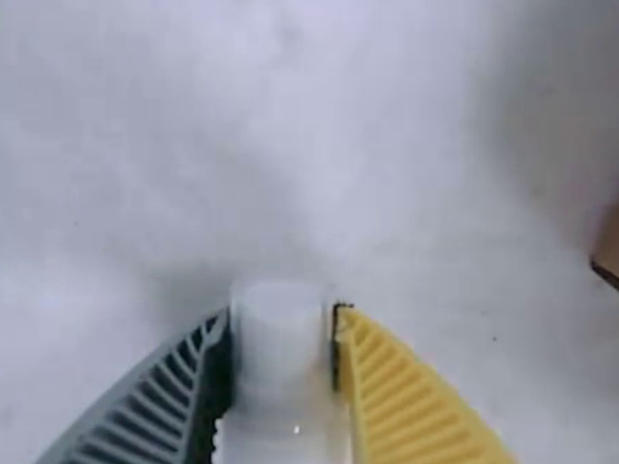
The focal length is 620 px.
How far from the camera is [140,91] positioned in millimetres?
129

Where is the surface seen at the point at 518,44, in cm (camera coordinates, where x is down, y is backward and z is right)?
(-3.8, -12.7, 4.3)

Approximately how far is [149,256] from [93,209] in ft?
0.051

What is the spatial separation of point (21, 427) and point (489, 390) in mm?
108

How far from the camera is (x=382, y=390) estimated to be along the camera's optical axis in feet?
0.338

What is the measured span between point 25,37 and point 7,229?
0.133ft

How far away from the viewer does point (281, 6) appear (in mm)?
126

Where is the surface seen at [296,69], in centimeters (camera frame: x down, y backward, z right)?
(-3.3, -12.9, -0.3)

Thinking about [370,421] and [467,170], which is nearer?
[370,421]

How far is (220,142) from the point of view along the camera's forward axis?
0.431 ft

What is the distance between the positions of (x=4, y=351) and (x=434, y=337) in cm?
9.6

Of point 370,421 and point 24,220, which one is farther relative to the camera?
point 24,220

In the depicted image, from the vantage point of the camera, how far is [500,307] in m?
0.138

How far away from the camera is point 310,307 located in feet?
0.378

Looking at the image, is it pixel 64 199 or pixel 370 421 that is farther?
pixel 64 199

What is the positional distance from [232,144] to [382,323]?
0.051m

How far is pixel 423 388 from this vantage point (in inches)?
4.01

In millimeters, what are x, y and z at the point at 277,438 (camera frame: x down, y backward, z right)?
(39, -117, -6)

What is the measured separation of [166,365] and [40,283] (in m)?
0.045

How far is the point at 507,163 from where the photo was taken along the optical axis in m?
0.132

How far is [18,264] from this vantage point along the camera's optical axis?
0.447ft
